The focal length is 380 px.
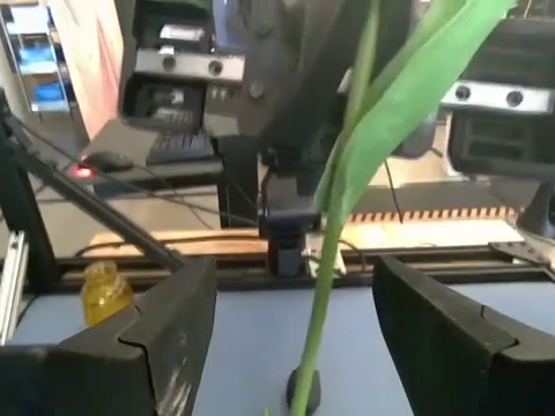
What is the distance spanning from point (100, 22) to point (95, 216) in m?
3.706

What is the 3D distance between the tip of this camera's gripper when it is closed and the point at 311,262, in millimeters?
446

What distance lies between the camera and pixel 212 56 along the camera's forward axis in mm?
164

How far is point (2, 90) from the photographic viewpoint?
1.405 feet

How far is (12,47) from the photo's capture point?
378.6 centimetres

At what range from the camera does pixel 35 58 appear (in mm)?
3854

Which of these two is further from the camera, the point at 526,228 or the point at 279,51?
the point at 526,228

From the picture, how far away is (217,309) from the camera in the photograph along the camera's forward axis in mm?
499

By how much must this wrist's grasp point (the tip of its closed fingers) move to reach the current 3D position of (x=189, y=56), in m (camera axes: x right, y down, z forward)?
(-0.045, -0.086, 0.053)

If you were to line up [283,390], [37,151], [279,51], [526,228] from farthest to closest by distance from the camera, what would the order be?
1. [526,228]
2. [37,151]
3. [283,390]
4. [279,51]

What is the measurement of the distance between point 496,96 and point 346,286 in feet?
1.352

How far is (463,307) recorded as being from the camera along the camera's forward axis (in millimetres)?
74

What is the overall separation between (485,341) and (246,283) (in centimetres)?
48.2

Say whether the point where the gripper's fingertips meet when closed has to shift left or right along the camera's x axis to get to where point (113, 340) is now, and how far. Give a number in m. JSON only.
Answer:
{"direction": "left", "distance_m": 0.032}

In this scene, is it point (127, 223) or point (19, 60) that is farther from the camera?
point (19, 60)

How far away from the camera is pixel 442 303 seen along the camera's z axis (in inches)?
2.98

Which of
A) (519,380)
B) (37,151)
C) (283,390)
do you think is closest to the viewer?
(519,380)

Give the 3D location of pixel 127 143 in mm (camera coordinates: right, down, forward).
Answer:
(-396, -169, 967)

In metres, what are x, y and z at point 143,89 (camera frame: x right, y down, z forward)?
(-0.061, -0.054, 0.168)

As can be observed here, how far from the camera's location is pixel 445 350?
0.234 ft

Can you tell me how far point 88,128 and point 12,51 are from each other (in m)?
1.232

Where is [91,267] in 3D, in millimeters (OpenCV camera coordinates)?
(-214, 69, 419)

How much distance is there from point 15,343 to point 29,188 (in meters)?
0.198

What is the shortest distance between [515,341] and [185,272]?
0.068 metres

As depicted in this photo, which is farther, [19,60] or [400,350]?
[19,60]

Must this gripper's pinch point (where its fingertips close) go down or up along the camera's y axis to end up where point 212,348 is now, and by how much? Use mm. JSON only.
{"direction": "down", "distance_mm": 149}

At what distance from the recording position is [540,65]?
0.504 feet
